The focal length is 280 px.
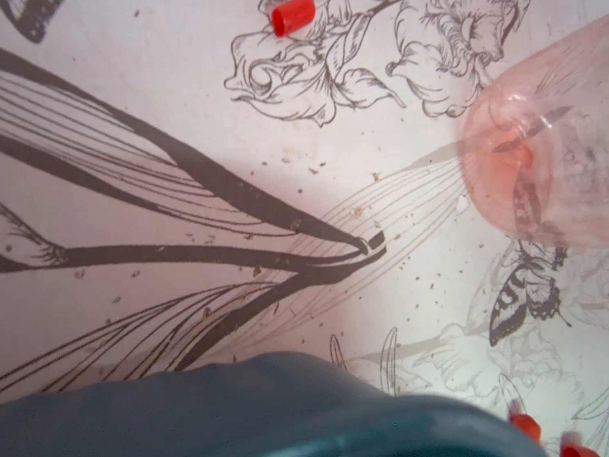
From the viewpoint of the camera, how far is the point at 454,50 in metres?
0.15

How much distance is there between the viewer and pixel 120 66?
0.280ft

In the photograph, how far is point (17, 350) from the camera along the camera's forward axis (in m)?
0.07

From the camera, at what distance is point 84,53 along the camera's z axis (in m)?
0.08

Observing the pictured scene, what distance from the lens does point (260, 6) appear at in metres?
0.11

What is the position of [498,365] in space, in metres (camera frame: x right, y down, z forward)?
(0.096, 0.065, 0.154)

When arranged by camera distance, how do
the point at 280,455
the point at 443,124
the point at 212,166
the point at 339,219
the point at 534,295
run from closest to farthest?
1. the point at 280,455
2. the point at 212,166
3. the point at 339,219
4. the point at 443,124
5. the point at 534,295

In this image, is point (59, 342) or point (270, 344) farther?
point (270, 344)

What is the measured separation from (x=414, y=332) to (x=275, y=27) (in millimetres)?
134

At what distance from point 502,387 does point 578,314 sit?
73 millimetres

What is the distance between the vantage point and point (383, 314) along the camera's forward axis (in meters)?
0.12

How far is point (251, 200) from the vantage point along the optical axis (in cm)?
10.3

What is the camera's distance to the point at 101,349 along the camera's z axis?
0.08 metres

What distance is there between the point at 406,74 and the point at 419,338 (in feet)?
0.38

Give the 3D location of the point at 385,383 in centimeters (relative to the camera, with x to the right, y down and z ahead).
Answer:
(3.3, 6.2, 12.3)

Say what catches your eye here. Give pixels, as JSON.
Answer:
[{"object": "pink spray bottle", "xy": [569, 159]}]

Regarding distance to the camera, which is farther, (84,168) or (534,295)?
(534,295)

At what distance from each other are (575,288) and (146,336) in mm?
231
